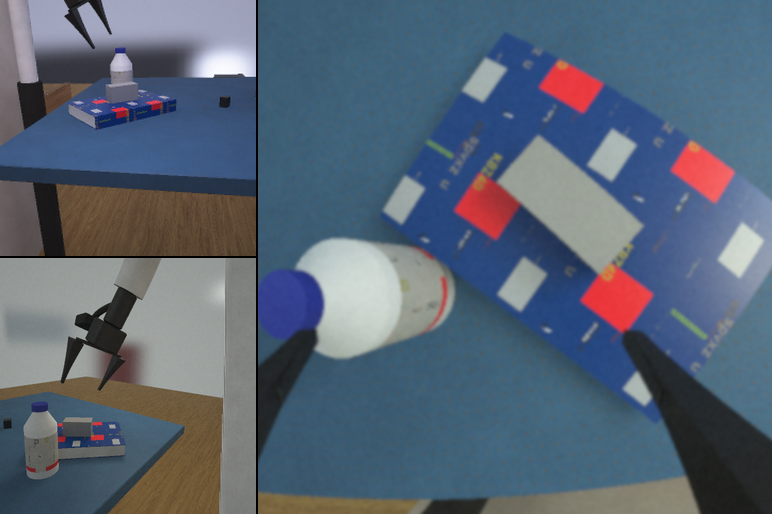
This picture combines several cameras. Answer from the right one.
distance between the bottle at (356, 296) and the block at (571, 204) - 0.11 m.
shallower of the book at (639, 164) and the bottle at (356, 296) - The bottle.
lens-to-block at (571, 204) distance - 0.22 m.
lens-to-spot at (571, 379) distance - 0.29 m.
